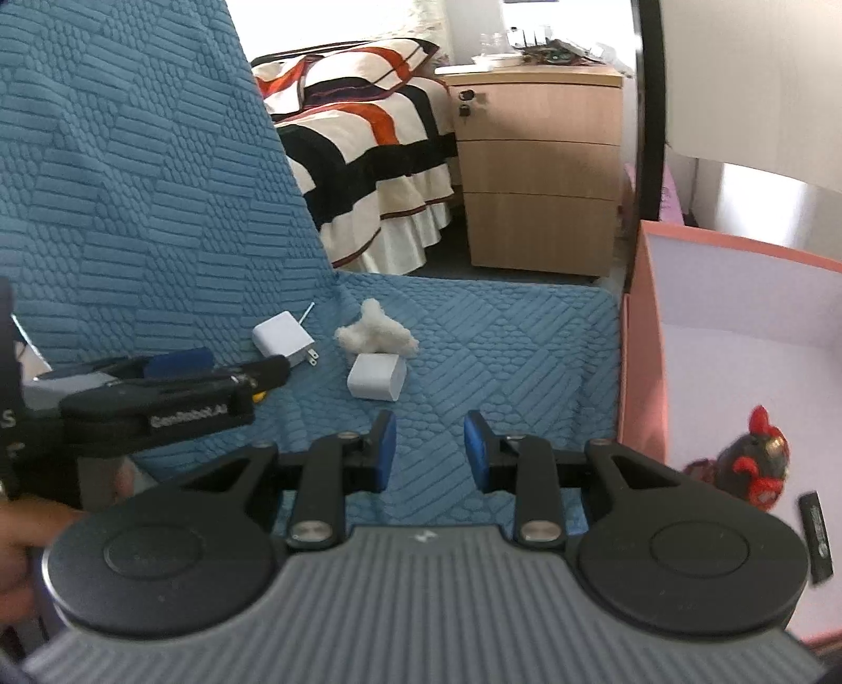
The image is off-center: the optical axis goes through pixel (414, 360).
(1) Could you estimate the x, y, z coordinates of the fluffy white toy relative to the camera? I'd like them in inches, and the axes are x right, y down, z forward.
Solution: (-2.1, 0.2, 14.5)
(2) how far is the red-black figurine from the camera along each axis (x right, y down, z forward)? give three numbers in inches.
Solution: (7.1, 3.1, 6.0)
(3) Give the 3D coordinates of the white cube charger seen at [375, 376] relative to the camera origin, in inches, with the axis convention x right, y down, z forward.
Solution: (-2.0, 1.6, 13.6)
